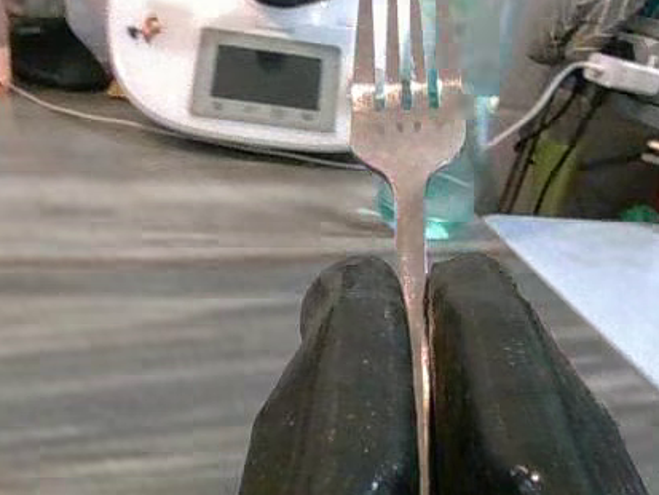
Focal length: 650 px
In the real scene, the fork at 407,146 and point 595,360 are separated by 258mm, point to point.
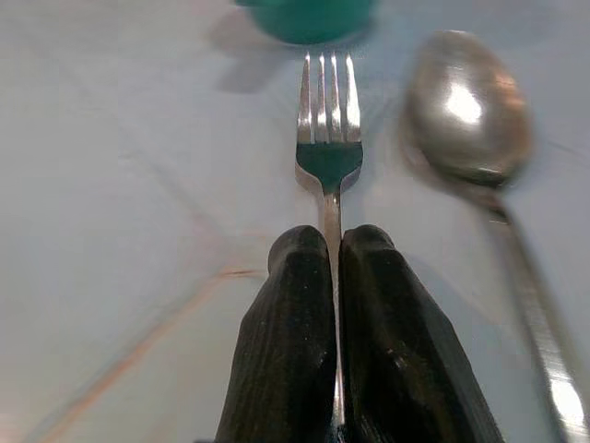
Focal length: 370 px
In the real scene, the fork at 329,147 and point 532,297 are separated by 80mm, point to point.
